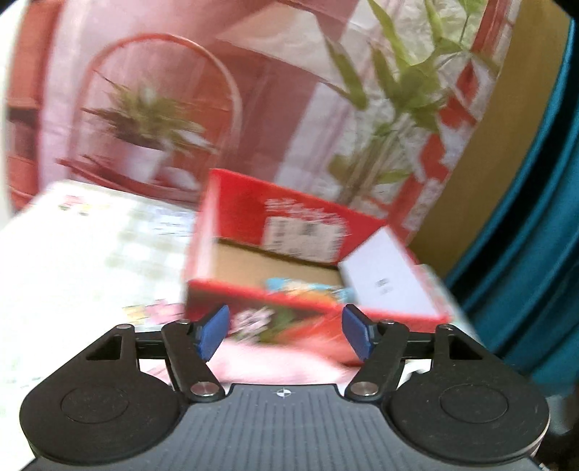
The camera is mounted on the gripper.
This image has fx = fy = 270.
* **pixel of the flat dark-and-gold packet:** Not visible
* **est. distance the spot at pixel 181,65 to the red box at 275,224 (millimetres):** 376
* **the spot at pixel 268,92 camera range (millimetres):** 469
